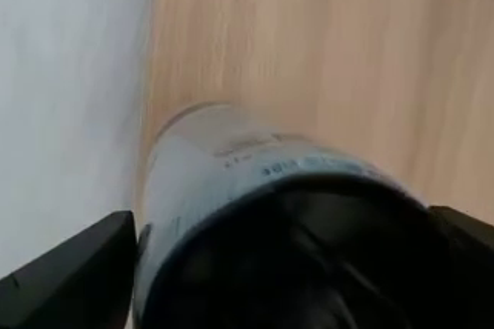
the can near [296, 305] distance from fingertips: 1in
